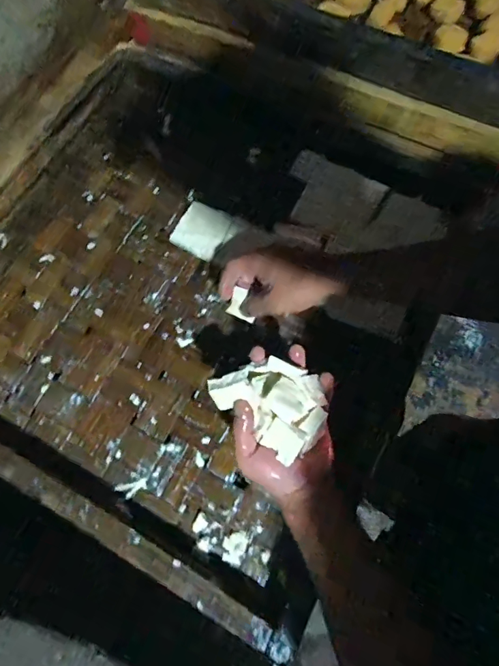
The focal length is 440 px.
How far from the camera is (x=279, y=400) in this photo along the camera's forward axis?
16.67 inches

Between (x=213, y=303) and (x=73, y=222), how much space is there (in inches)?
9.59

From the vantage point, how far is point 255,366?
47.1 cm

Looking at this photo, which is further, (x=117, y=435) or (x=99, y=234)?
(x=99, y=234)

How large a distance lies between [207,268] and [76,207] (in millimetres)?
220

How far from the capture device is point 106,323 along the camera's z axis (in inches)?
22.73

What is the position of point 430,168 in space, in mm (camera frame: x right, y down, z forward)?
(246, -230, 600)

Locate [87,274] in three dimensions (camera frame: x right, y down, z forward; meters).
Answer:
(-0.227, -0.084, 0.601)

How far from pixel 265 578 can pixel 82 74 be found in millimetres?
1047

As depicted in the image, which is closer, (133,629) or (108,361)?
(108,361)

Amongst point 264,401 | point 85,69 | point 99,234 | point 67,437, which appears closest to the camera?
point 264,401

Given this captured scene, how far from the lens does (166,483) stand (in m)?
0.524

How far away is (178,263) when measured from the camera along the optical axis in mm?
610

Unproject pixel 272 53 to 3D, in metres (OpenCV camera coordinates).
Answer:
(0.029, -0.382, 0.577)

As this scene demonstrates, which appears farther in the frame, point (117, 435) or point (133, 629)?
point (133, 629)

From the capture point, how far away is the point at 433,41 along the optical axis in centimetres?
57.6

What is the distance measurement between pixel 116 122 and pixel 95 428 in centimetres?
45.5

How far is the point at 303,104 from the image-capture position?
24.24 inches

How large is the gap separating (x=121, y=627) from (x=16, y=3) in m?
1.096

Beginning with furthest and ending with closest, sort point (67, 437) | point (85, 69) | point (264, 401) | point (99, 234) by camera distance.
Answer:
1. point (85, 69)
2. point (99, 234)
3. point (67, 437)
4. point (264, 401)

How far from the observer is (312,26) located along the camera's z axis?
537mm

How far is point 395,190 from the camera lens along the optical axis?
2.053ft

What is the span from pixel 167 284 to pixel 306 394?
0.865ft
